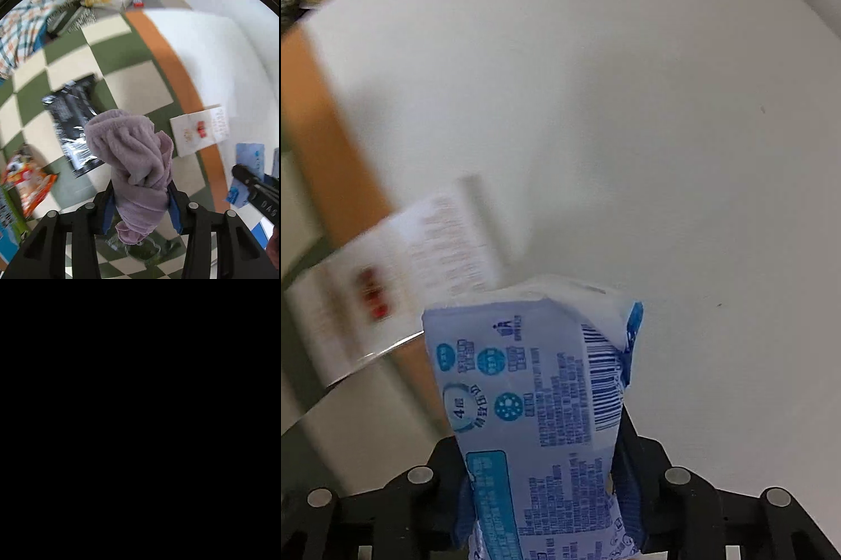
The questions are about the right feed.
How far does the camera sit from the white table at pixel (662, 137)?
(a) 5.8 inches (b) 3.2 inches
(a) 5.8 inches
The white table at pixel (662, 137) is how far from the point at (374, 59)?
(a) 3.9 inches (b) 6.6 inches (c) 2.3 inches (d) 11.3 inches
(b) 6.6 inches
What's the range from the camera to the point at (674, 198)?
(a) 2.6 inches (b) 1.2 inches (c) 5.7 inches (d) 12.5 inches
(c) 5.7 inches
